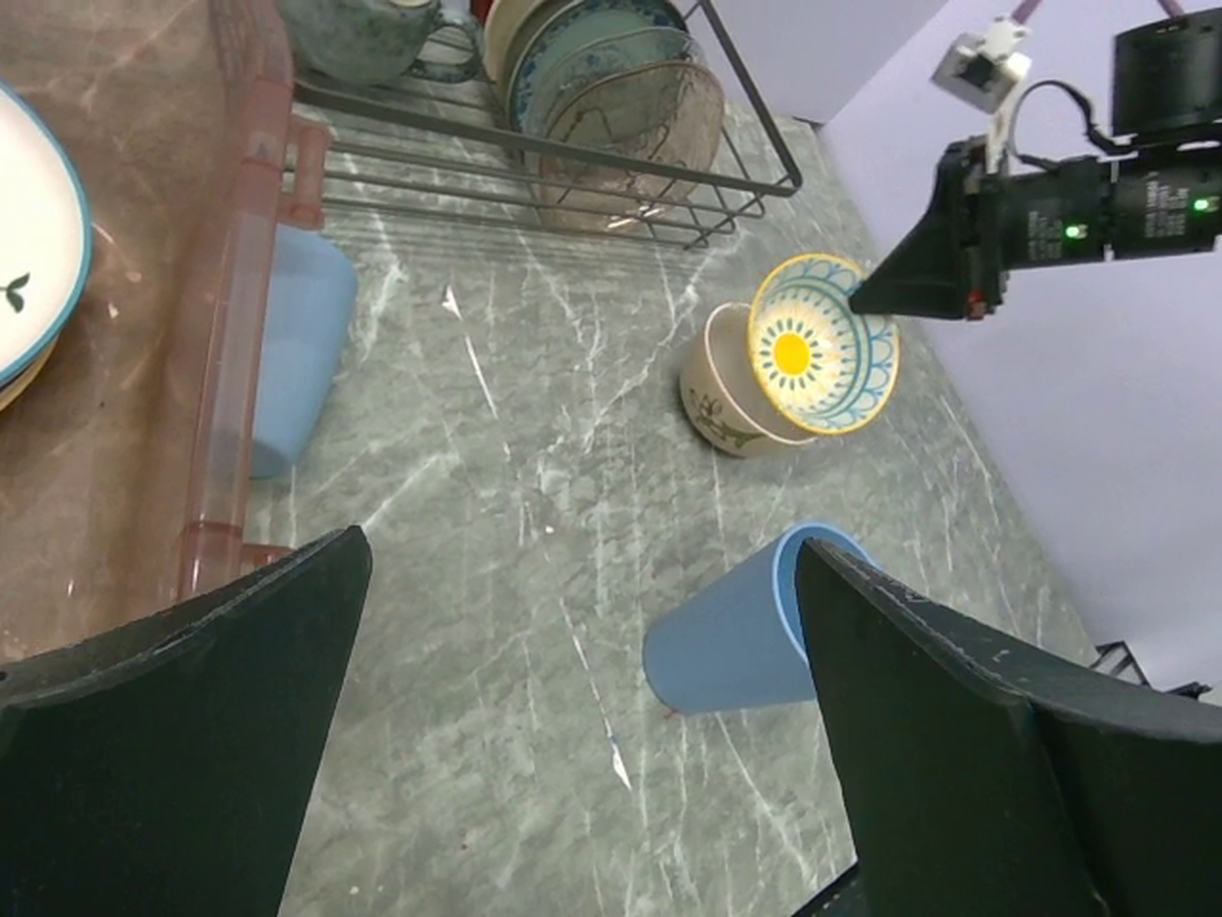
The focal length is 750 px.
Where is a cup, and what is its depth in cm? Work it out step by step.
Location: (728, 405)
Edges: (701, 330), (767, 454)
Span in the image = sqrt((767 - 701)**2 + (454 - 330)**2) = 140 px
True span ~ 9.6 cm
Depth = focal length * true span / span in the image = 750 * 9.6 / 140 = 51.4 cm
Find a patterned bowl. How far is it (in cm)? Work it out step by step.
Location: (825, 362)
Edges: (774, 271), (870, 420)
Span in the image = sqrt((870 - 774)**2 + (420 - 271)**2) = 177 px
True span ~ 12.2 cm
Depth = focal length * true span / span in the image = 750 * 12.2 / 177 = 51.7 cm
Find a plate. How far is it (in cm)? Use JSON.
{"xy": [44, 218], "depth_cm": 31.0}
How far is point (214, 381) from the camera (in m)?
0.210
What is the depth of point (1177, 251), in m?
0.404
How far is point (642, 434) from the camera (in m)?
0.531
